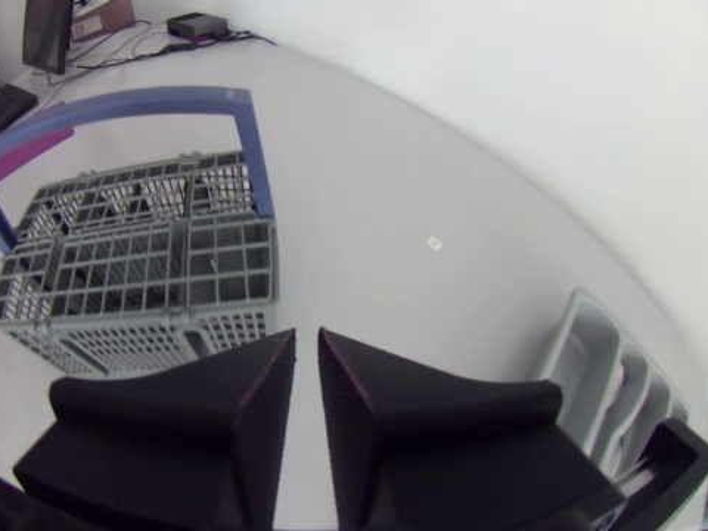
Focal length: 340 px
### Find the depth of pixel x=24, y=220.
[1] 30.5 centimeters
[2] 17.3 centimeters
[2]

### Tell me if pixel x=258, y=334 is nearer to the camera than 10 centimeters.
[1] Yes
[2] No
[2]

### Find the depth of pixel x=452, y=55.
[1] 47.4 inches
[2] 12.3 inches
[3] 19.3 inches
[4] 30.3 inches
[3]

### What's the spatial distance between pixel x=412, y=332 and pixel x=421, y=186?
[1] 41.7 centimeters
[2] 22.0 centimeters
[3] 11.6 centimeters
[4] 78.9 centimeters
[2]

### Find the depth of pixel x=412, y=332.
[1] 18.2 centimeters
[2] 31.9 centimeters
[2]

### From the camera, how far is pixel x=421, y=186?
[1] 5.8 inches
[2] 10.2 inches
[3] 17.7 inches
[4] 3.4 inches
[3]

